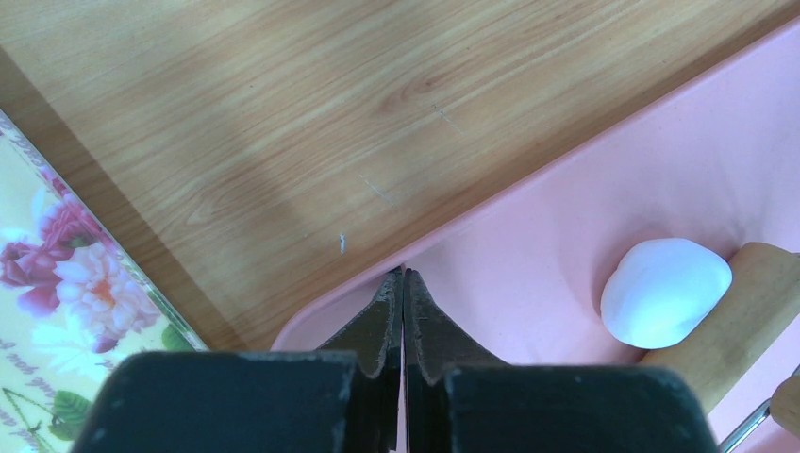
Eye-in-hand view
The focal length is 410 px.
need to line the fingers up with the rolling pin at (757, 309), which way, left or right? right
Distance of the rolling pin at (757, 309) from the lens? 15.9 centimetres
